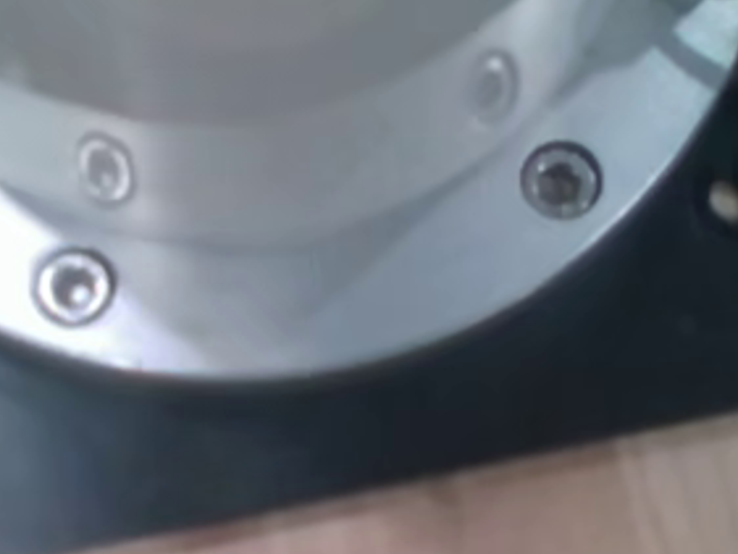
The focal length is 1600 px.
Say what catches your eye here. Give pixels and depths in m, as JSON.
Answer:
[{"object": "arm base plate", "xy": [337, 413], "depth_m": 0.180}]

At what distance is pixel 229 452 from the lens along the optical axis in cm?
17.9

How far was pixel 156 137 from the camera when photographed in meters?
0.153

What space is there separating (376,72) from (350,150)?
17 mm

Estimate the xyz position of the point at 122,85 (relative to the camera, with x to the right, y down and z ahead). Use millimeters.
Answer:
(-21, -16, 140)

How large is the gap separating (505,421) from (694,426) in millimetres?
22

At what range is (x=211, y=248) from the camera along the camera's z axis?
0.567 ft

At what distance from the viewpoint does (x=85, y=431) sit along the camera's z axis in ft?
0.588

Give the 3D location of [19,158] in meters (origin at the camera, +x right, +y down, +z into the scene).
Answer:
(-0.036, -0.012, 0.167)

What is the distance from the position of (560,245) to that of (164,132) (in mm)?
46

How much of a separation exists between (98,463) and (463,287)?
46mm

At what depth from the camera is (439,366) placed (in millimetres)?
181

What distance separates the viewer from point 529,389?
18.1 centimetres

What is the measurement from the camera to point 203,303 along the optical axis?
17.1cm

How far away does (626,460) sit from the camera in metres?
0.183
